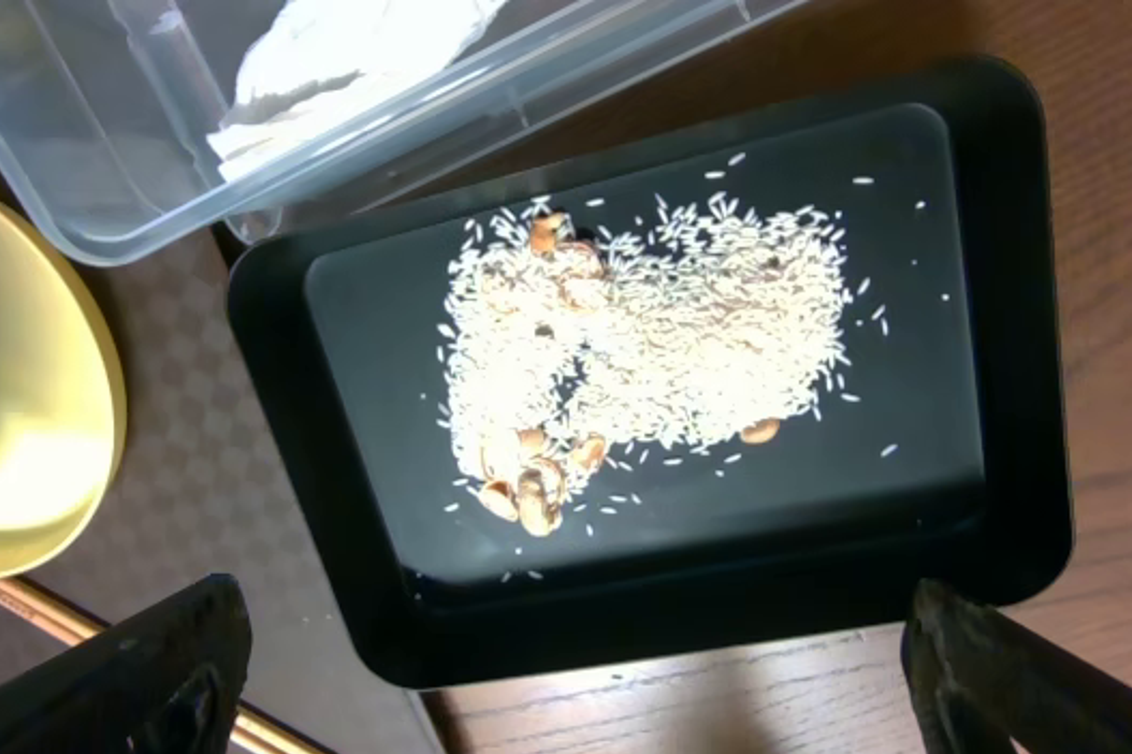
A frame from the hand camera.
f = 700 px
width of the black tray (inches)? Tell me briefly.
It measures about 7.5 inches.
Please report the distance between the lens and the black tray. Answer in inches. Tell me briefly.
11.5 inches.
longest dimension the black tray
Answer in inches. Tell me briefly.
Somewhere around 10.8 inches.
